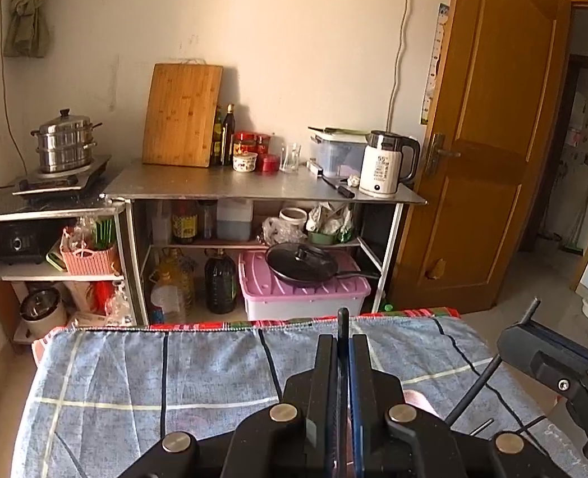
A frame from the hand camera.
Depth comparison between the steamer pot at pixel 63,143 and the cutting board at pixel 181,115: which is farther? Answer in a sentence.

Of the steamer pot at pixel 63,143 and the cutting board at pixel 181,115, the one sitting further away is the cutting board.

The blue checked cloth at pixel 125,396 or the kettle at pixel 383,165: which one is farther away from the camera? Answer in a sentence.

Seen from the camera, of the blue checked cloth at pixel 125,396 and the kettle at pixel 383,165 the further one is the kettle.

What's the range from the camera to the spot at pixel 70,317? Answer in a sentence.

The depth of the spot at pixel 70,317 is 1.33 m.

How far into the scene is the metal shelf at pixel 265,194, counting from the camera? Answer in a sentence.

By my estimate, the metal shelf at pixel 265,194 is 1.19 m from the camera.

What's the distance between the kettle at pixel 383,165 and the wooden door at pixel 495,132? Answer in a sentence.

The kettle at pixel 383,165 and the wooden door at pixel 495,132 sit about 0.64 m from each other.

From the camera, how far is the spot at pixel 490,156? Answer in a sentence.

The spot at pixel 490,156 sits 1.39 m from the camera.

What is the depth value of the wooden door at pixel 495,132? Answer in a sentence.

The distance from the camera to the wooden door at pixel 495,132 comes out to 1.33 m.

